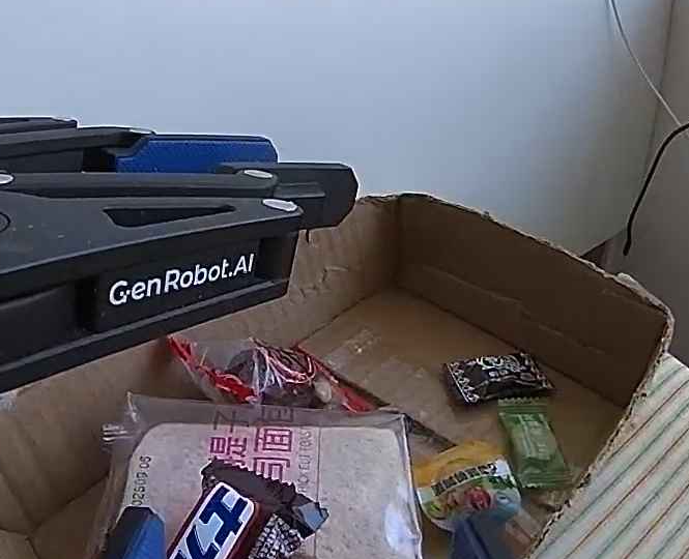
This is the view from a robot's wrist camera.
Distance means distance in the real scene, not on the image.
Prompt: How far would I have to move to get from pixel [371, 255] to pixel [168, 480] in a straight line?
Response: approx. 183mm

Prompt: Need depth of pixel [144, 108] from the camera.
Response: approx. 281mm

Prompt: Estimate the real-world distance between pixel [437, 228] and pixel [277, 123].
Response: approx. 101mm

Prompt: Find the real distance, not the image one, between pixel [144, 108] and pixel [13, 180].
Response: approx. 188mm

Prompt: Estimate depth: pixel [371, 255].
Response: approx. 348mm

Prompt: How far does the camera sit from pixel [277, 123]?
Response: approx. 334mm

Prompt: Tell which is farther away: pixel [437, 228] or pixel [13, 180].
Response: pixel [437, 228]

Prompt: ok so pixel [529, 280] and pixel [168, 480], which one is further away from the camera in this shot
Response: pixel [529, 280]

